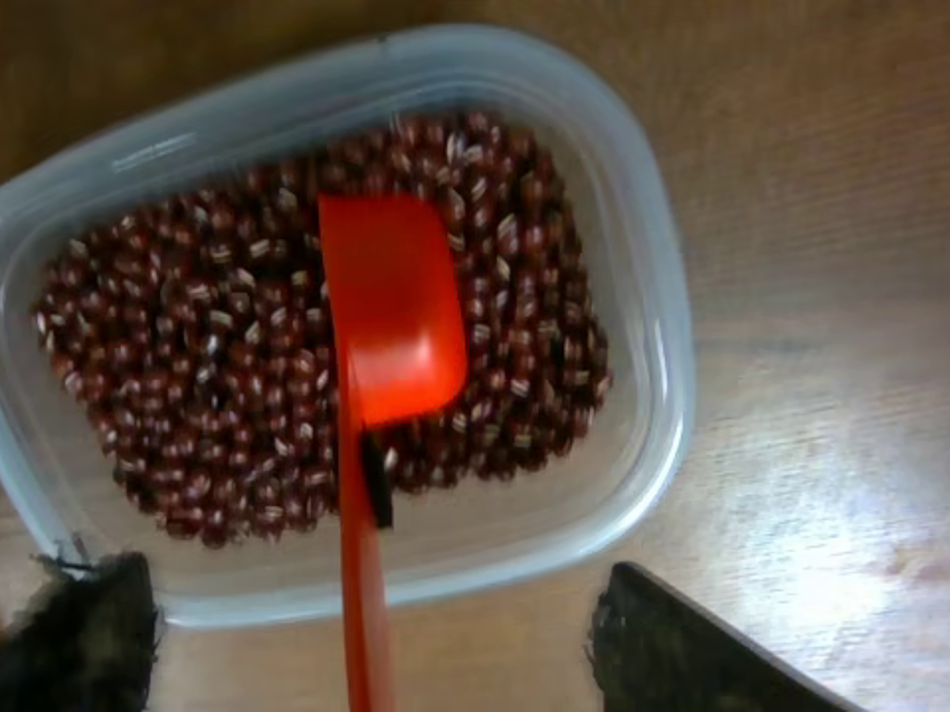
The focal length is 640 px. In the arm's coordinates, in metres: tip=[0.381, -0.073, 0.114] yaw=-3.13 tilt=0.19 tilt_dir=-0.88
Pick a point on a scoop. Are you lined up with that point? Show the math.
Scoop: pixel (382, 238)
Spot straight below the gripper: (420, 411)
Offset right in the image ≈ -0.007 m
Offset up in the image ≈ 0.045 m
Image right, in the arm's axes = (cos(yaw), sin(yaw)) = (cos(-3.13), sin(-3.13)) = (-1.000, -0.012)
Image up, in the arm's axes = (-sin(yaw), cos(yaw)) = (0.012, -1.000)
Move = offset right * image right + offset up * image up = -0.007 * (-1.000, -0.012) + 0.045 * (0.012, -1.000) = (0.008, -0.045) m
New position = tip + move = (0.381, -0.073) + (0.008, -0.045) = (0.389, -0.118) m
Length of the move = sqrt(0.008^2 + (-0.045)^2) = 0.046 m
Lined up (within 0.02 m)? 0.046 >= 0.02, so no
